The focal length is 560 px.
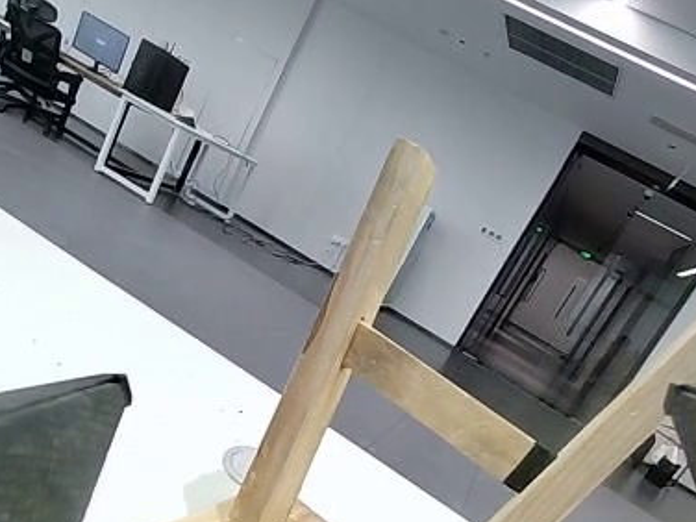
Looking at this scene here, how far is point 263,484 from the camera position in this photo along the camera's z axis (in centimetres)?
26.7

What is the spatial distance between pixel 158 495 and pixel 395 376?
14.2cm

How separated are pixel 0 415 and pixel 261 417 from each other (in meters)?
0.393

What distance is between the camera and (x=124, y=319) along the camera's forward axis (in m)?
0.500

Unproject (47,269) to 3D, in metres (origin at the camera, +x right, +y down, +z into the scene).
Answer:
(-0.259, 0.011, 0.523)

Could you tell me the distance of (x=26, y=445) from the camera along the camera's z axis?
0.070m

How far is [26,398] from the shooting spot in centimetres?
7.3

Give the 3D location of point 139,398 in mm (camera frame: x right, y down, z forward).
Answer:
(-140, 94, 385)

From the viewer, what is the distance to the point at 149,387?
405 millimetres

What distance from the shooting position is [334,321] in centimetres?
27.3

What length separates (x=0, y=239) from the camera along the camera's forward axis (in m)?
0.539

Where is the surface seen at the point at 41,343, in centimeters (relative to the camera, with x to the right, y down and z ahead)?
(-20.5, 5.7, 39.7)

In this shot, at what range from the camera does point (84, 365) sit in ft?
1.283

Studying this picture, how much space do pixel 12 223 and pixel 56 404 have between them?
596 mm

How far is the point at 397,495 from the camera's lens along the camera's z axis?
42.5 cm
